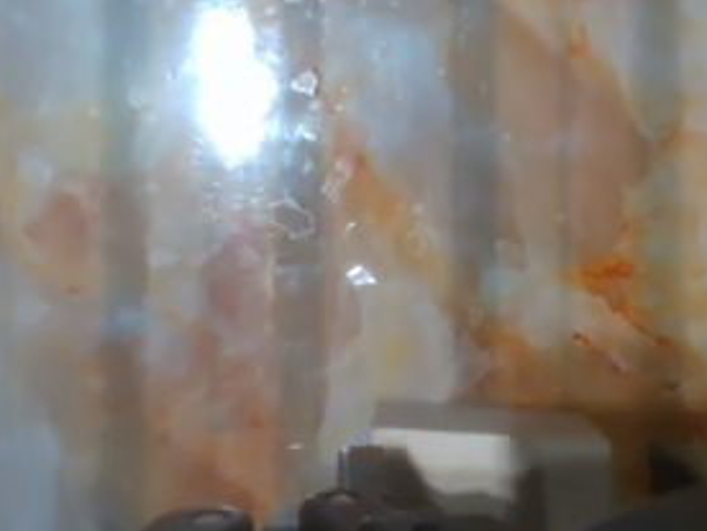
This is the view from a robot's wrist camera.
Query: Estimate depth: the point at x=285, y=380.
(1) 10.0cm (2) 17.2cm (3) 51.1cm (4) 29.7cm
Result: 4
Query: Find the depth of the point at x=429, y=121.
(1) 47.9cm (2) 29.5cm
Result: 2
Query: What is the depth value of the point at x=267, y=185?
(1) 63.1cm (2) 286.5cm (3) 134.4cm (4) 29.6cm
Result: 4
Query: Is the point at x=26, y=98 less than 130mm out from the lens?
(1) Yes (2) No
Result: 2
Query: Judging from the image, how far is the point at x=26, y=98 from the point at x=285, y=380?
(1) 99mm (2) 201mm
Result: 1
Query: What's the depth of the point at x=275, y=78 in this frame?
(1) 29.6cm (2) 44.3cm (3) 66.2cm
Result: 1
